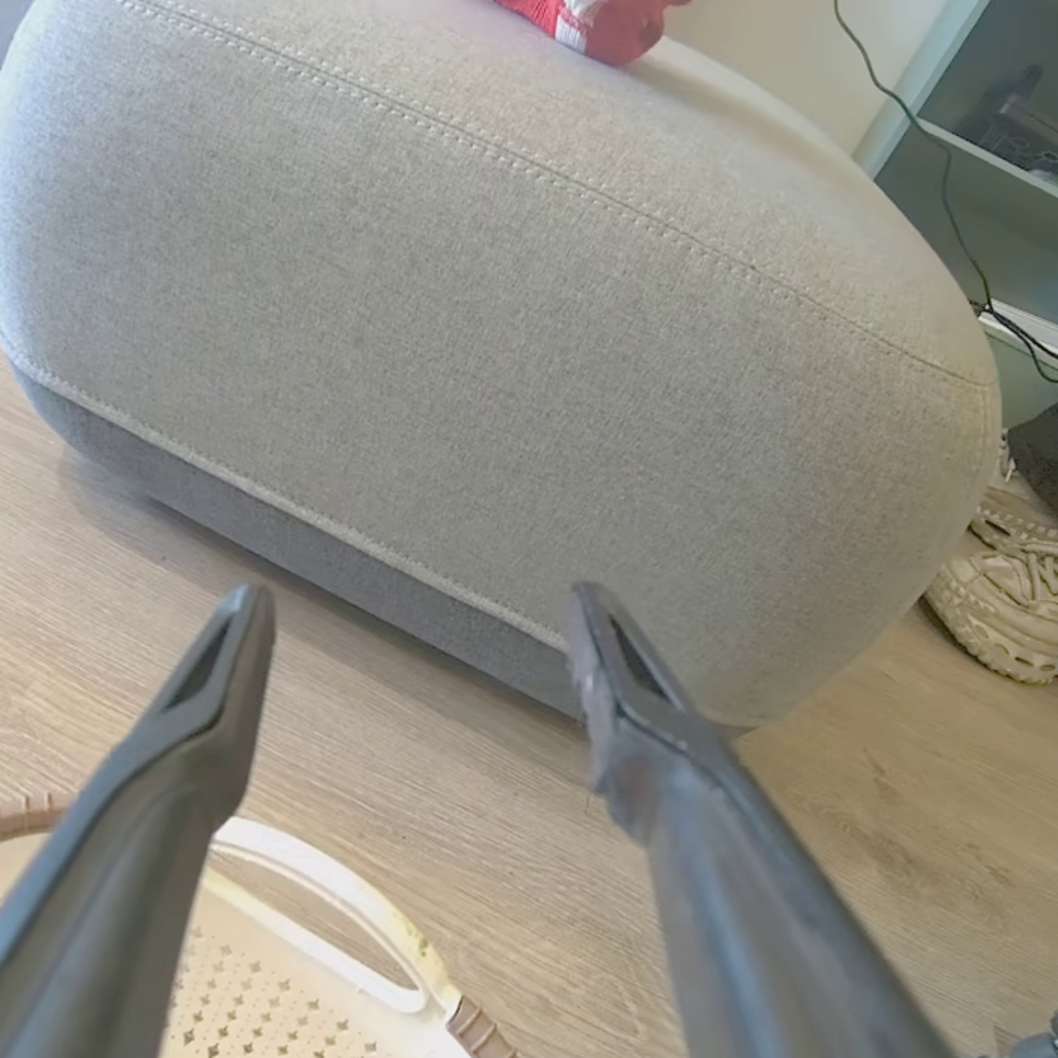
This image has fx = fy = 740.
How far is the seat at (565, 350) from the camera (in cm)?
37.2
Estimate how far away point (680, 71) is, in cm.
42.7
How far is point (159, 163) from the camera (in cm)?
35.9
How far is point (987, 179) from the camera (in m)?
1.292
